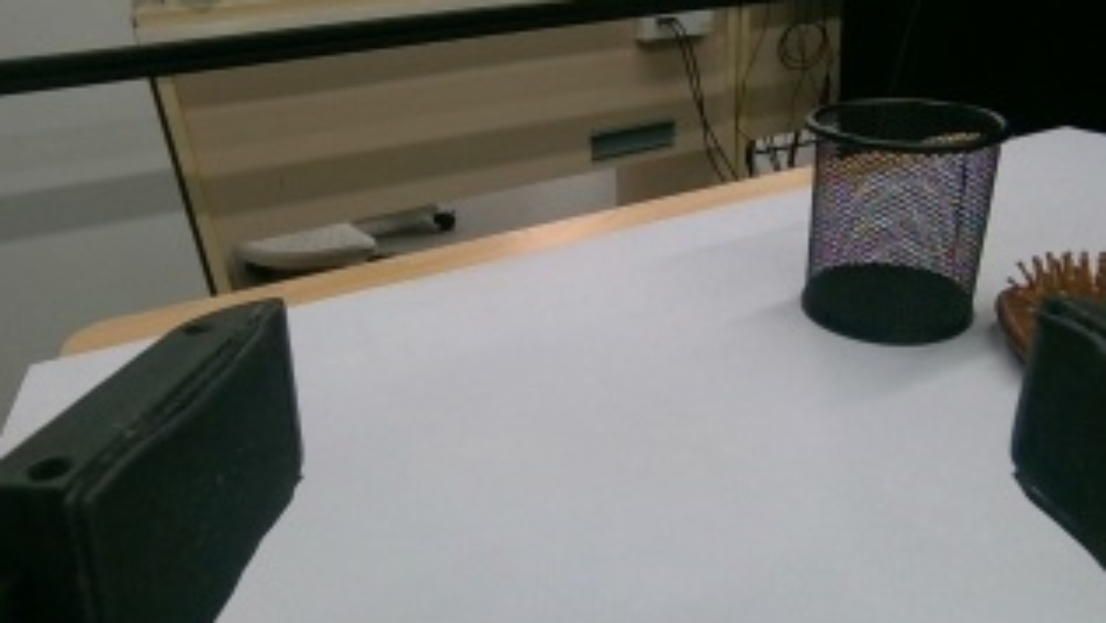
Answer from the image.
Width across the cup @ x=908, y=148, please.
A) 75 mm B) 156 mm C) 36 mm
A
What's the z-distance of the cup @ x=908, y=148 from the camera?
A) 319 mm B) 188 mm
A
